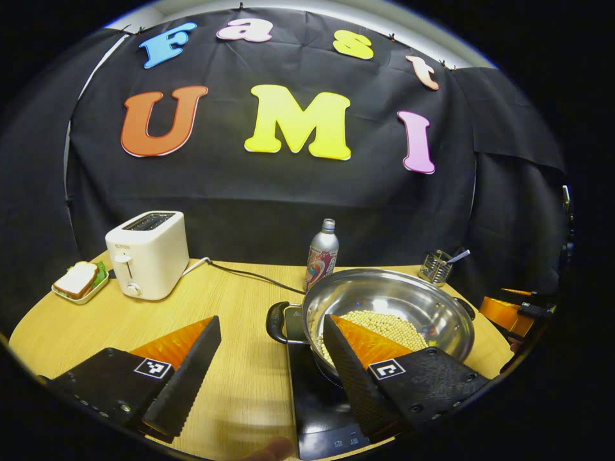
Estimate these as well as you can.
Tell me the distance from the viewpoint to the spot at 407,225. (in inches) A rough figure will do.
Roughly 28 inches.
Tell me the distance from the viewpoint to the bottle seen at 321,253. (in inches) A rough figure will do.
Roughly 16 inches.
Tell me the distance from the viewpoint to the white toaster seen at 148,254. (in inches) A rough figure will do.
Roughly 11 inches.
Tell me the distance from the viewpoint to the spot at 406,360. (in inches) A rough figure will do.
Roughly 3 inches.
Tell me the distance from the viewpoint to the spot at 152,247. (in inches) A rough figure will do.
Roughly 11 inches.
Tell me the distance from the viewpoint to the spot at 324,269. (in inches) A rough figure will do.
Roughly 16 inches.
